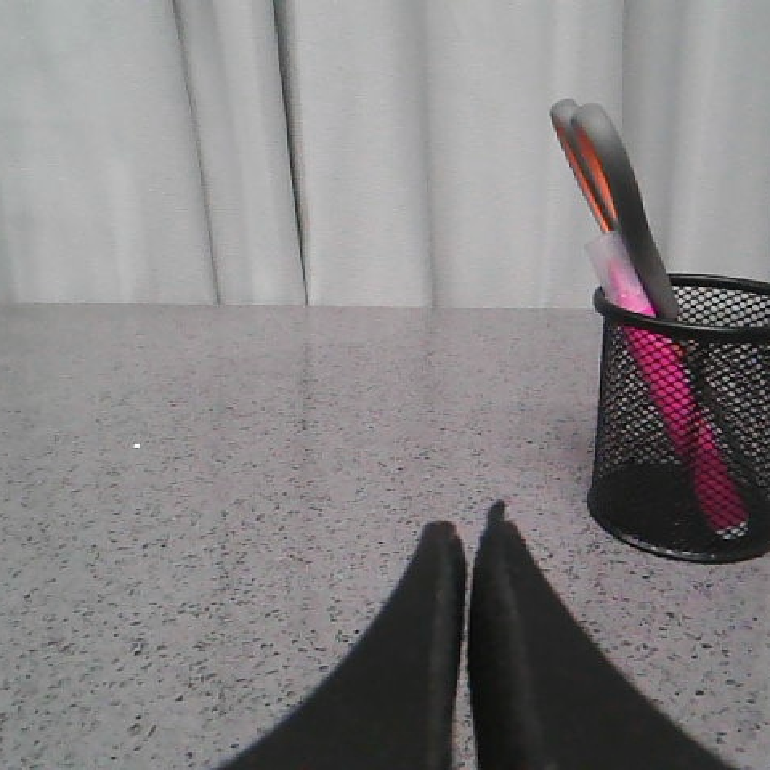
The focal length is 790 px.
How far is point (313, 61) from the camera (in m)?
0.591
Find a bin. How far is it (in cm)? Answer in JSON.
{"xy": [756, 451], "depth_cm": 29.9}
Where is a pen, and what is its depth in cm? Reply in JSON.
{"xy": [672, 393], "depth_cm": 29.2}
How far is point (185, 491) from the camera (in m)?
0.355
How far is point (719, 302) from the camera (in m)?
0.351
